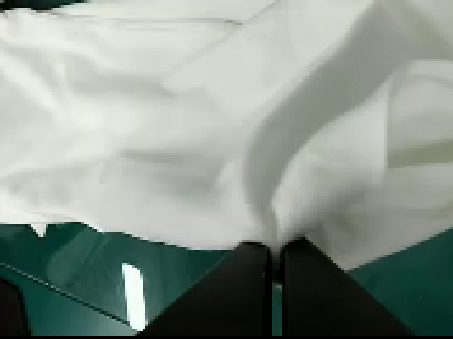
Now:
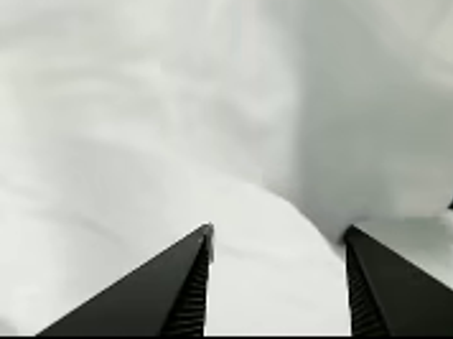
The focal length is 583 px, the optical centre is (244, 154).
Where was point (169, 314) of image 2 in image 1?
on the gripper
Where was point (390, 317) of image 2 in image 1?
on the gripper
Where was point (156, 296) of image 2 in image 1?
on the gripper
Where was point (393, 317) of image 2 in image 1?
on the gripper
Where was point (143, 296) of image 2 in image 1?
on the gripper
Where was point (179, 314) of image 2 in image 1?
on the gripper
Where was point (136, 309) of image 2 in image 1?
on the gripper
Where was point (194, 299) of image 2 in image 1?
on the gripper
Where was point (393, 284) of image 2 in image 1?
on the gripper
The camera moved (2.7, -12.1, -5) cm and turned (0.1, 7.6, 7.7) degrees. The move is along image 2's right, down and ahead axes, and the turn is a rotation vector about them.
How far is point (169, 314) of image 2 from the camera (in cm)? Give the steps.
Match in image 1: it moves with the camera, so can't triangulate
Estimated depth ≈ 12.1 cm
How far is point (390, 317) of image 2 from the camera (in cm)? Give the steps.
Match in image 1: it moves with the camera, so can't triangulate
Estimated depth ≈ 13.0 cm
